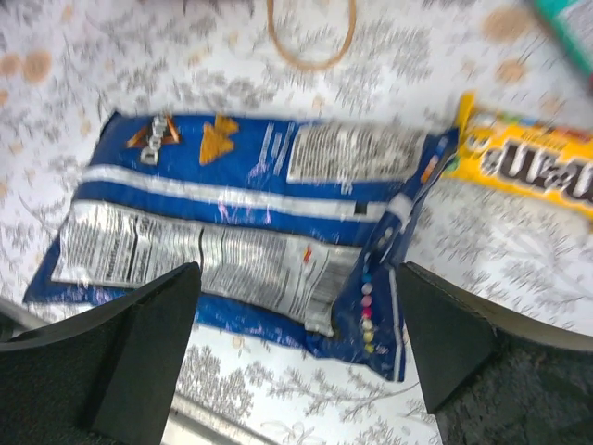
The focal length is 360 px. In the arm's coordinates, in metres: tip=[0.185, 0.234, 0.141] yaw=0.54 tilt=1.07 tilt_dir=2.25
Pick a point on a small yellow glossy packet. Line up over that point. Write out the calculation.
Small yellow glossy packet: at (525, 157)
Where the gripper would land: (338, 280)
Error right in the picture ≈ 0.122 m
Error up in the picture ≈ 0.076 m
Picture right, in the arm's axes = (cos(yaw), sin(yaw)) = (cos(0.54), sin(0.54)) = (0.858, 0.514)
Picture up, in the arm's axes = (-sin(yaw), cos(yaw)) = (-0.514, 0.858)
Move = error right × picture right + error up × picture up = 0.122 × (0.858, 0.514) + 0.076 × (-0.514, 0.858) = (0.066, 0.128) m
Target = tip + move = (0.185, 0.234) + (0.066, 0.128) = (0.251, 0.362) m
Distance to move = √(0.066² + 0.128²) = 0.144 m
Lined up before the move (within 0.02 m)? 0.144 ≥ 0.02, so no
